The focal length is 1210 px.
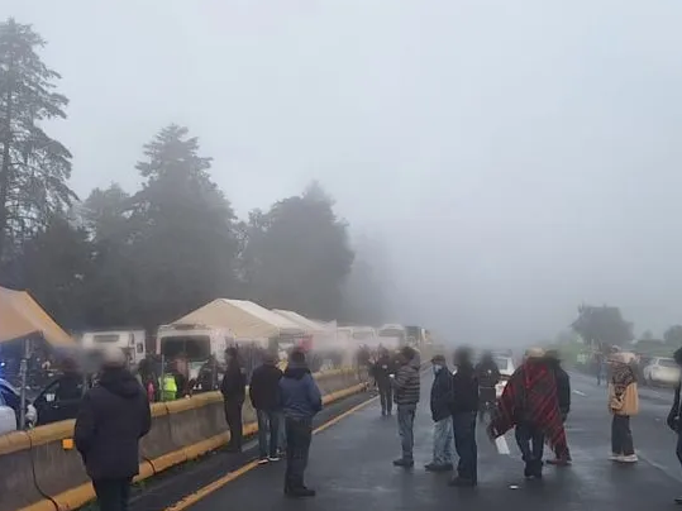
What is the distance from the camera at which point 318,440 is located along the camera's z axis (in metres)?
22.9

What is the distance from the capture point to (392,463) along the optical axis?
18381 millimetres

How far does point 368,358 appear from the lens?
4206 cm

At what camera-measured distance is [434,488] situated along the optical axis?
50.2 ft

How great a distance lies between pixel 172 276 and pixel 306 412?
59.5m

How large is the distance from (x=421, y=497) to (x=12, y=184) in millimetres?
53789

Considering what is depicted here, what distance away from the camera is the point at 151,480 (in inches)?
623

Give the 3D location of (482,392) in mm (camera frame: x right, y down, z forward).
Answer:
(2623, 2567, 23130)

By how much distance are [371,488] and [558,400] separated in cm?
405

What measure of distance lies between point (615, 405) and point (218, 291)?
61.5m

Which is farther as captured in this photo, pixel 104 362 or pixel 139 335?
pixel 139 335

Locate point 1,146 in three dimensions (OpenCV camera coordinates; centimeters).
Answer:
(-1848, -600, 6484)

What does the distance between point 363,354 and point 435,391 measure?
96.3 ft

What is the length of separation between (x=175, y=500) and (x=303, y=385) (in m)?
2.05

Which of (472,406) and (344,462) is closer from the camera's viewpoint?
(472,406)

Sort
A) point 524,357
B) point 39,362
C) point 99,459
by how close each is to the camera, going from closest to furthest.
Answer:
1. point 99,459
2. point 524,357
3. point 39,362

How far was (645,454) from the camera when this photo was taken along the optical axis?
66.9 ft

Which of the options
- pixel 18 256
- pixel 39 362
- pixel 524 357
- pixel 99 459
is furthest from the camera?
pixel 18 256

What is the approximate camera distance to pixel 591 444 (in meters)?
22.3

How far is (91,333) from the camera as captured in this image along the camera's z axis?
157 ft

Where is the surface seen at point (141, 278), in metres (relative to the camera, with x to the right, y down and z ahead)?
(-11.48, 1.35, 69.19)

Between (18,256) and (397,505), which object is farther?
(18,256)

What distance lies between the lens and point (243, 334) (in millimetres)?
44992
